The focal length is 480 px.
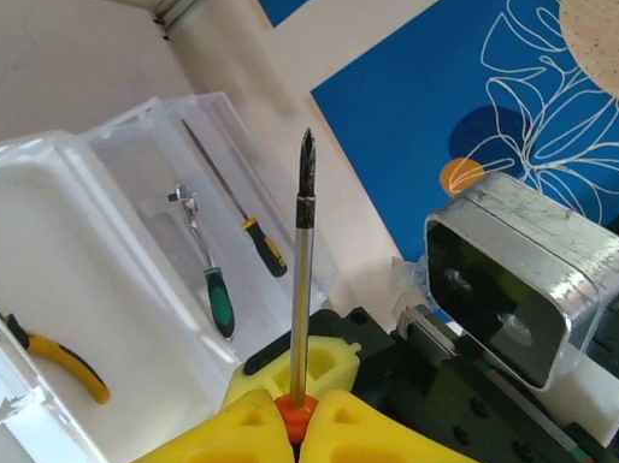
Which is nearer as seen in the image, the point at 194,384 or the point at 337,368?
the point at 337,368

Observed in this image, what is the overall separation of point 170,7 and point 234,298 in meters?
0.55

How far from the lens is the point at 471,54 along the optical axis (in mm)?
647

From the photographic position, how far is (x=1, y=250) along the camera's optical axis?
34.8 cm

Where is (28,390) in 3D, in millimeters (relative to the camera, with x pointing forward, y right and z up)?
(261, -162, -91)

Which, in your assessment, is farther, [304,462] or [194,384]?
[194,384]

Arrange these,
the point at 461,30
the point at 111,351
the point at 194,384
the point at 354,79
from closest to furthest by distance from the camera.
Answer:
1. the point at 111,351
2. the point at 194,384
3. the point at 461,30
4. the point at 354,79

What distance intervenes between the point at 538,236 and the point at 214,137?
383 millimetres

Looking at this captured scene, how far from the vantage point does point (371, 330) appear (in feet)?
0.55

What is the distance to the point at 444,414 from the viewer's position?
6.13 inches

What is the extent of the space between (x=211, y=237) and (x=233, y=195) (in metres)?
0.05

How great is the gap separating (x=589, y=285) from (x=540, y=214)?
0.02 meters

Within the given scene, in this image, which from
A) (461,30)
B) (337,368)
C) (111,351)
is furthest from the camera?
(461,30)

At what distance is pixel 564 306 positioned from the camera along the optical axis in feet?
0.32

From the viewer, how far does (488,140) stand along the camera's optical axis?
664 millimetres

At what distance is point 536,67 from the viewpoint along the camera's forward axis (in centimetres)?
62.5

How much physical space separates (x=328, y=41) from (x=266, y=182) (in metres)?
0.32

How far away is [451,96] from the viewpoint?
66.7cm

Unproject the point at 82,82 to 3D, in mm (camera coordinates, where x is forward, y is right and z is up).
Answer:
(512, -249, 164)

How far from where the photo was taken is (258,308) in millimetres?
424

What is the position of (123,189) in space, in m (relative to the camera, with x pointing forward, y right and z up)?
(0.395, -0.157, 0.036)

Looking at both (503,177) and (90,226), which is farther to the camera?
(90,226)
